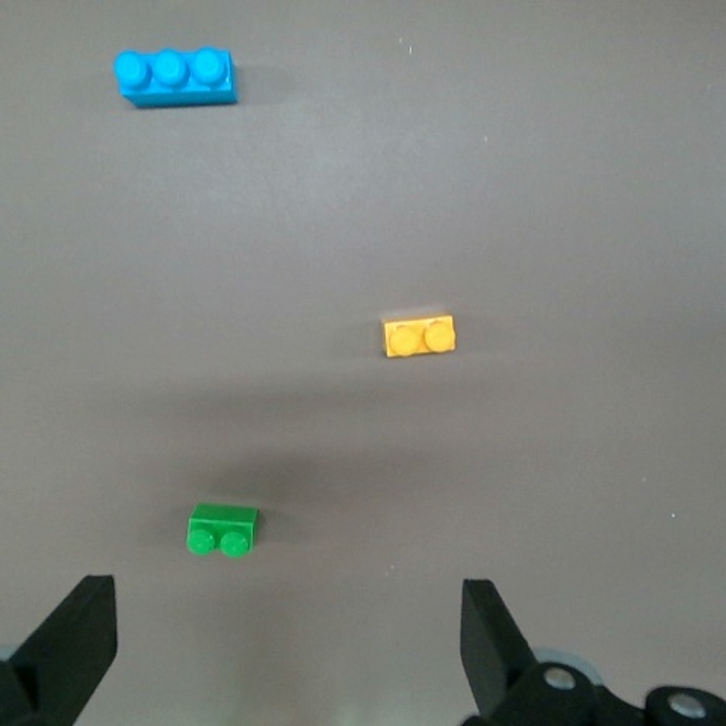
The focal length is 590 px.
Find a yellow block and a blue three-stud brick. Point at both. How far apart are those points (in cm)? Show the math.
Yellow block: pixel (416, 336), depth ≈ 53.3 cm
Blue three-stud brick: pixel (167, 76), depth ≈ 48.1 cm
Offset in the image plane ≈ 30.1 cm
Depth offset = 53.3 − 48.1 = 5.2 cm
Total distance = √(offset in the image plane² + depth offset²) = √(30.1² + 5.2²) = 30.5 cm
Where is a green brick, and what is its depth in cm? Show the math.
Pixel: (218, 525)
Edges: (187, 527), (257, 533)
Size in pixels = √((257 − 187)² + (533 − 527)²) = 70 px
Physical size ≈ 6.7 cm
Distance from the camera = focal length × physical size / size in pixels = 590 × 6.7 / 70 = 56.5 cm
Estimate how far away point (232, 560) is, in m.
0.617
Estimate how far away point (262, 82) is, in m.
0.523
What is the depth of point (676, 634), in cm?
64.2
